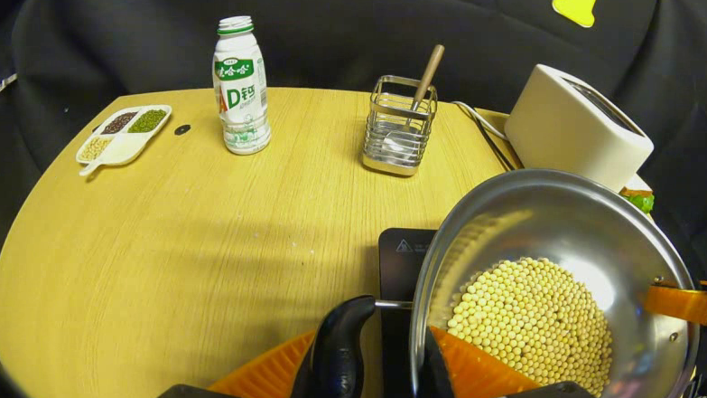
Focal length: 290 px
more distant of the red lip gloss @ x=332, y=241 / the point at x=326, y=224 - not in the image
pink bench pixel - no pink bench visible
the drink bottle distance to camera - 12 inches
depth to the point at x=240, y=174 - 13 inches
steel pot in frame - 1
